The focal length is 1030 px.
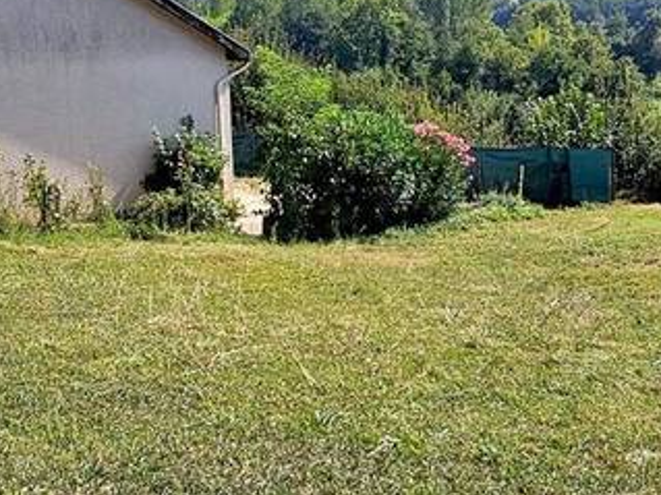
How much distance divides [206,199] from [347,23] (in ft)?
176

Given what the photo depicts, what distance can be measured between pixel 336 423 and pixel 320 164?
8636 mm

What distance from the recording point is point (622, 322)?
8.55 m

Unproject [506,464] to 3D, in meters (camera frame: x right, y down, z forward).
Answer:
(0.96, 1.15, 5.45)

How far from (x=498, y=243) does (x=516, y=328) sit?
501 centimetres

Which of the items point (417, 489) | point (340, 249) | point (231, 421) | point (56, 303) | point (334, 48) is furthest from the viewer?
point (334, 48)

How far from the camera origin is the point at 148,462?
5630mm

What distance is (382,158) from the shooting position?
47.8 feet

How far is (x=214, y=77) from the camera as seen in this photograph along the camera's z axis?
15897mm

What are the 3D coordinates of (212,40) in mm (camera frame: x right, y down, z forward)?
(-1706, -3138, 15651)

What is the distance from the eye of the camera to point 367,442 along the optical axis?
5838 millimetres

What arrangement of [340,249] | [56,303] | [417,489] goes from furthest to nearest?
[340,249]
[56,303]
[417,489]

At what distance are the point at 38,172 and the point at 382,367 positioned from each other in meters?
8.75

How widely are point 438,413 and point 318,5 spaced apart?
71.7 meters

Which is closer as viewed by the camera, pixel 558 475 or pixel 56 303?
pixel 558 475

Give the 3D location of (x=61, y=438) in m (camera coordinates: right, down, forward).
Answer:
(-1.48, 1.06, 6.02)

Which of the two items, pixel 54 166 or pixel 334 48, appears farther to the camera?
pixel 334 48

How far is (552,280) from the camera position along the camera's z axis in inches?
414

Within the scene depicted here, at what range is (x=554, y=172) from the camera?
18.8 m

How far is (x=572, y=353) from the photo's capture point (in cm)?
761

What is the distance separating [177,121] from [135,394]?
9.37m

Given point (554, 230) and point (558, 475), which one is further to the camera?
point (554, 230)

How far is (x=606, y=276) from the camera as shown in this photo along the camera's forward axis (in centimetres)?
1066
